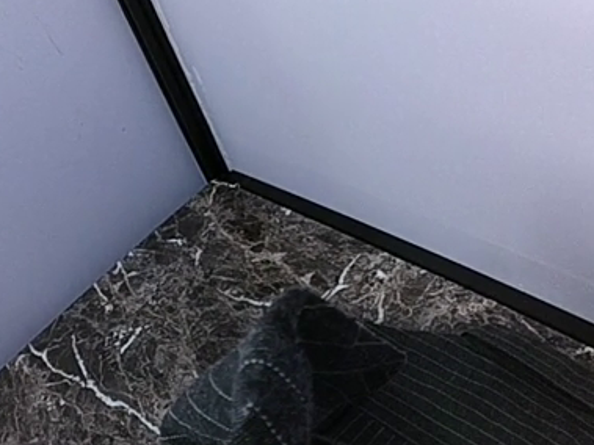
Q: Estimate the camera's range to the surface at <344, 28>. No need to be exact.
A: Depth: 44 cm.
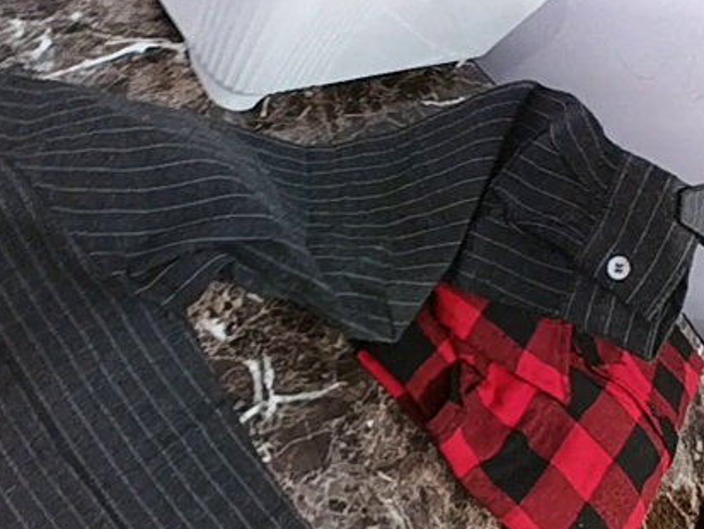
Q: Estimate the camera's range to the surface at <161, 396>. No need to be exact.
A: Depth: 27 cm.
